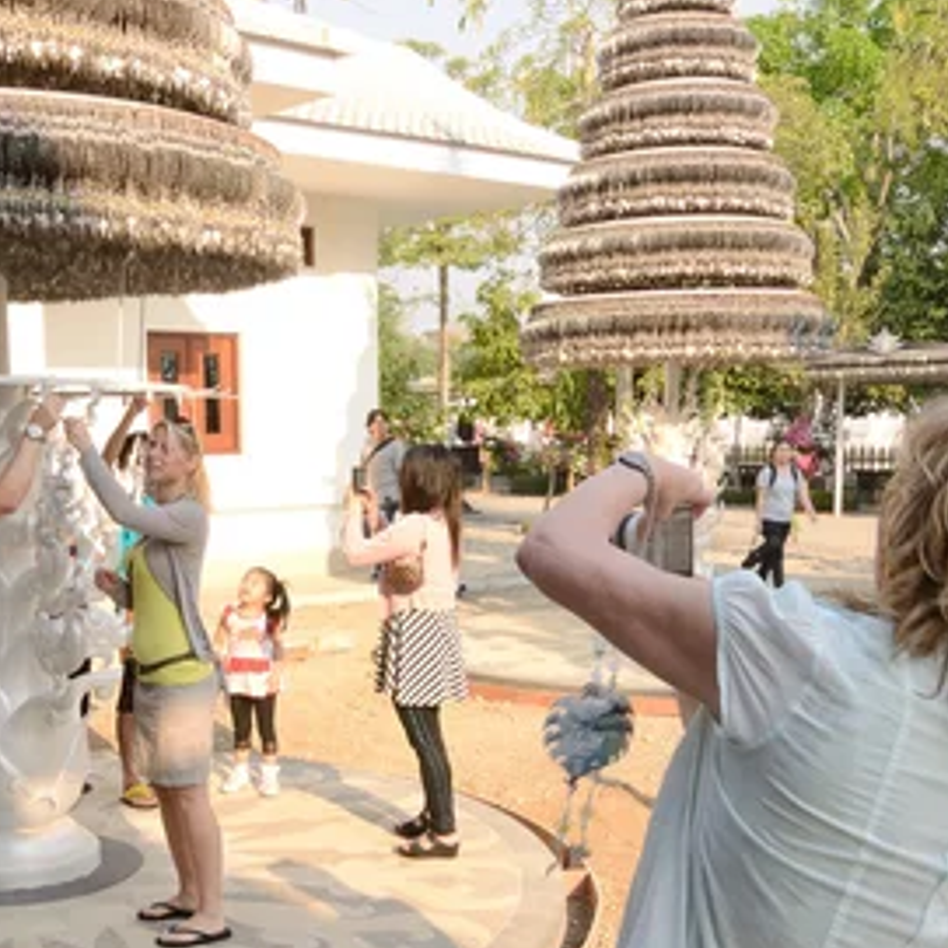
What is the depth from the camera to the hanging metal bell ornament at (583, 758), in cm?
231.4
